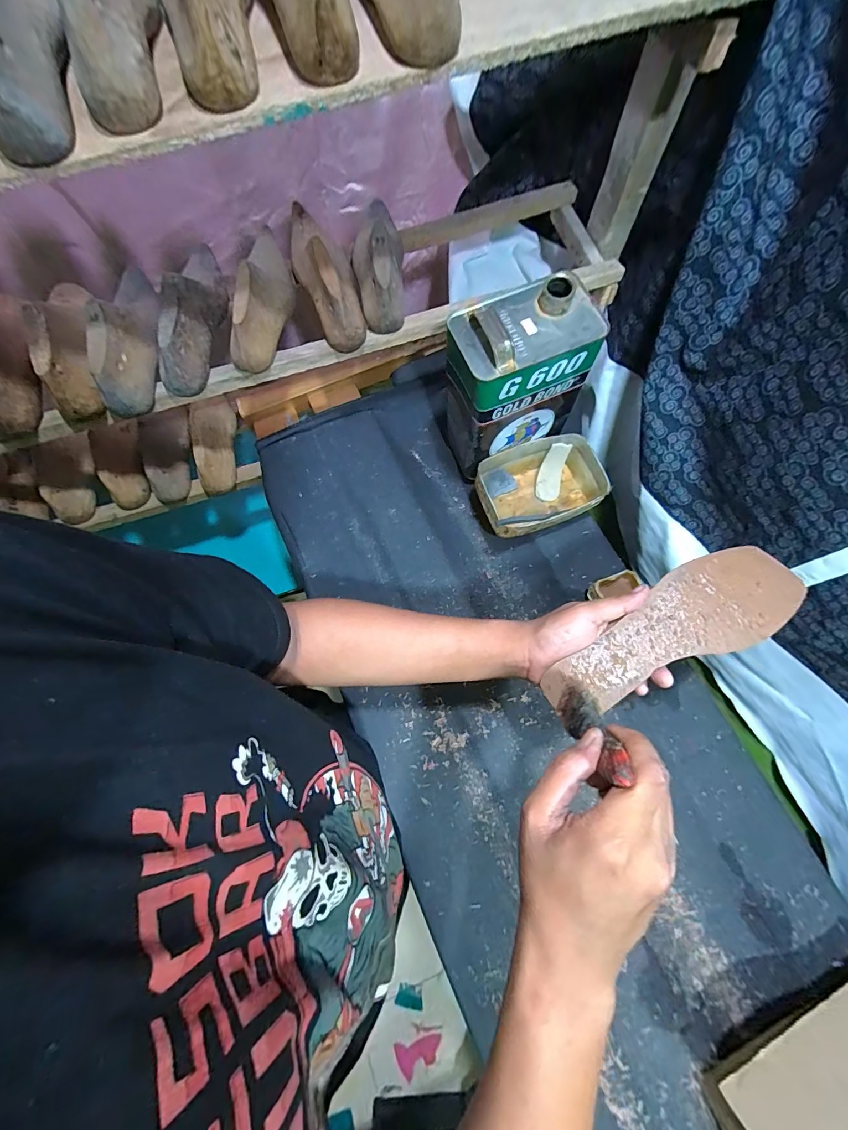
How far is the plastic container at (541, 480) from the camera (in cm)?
62.4
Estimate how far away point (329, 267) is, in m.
0.512
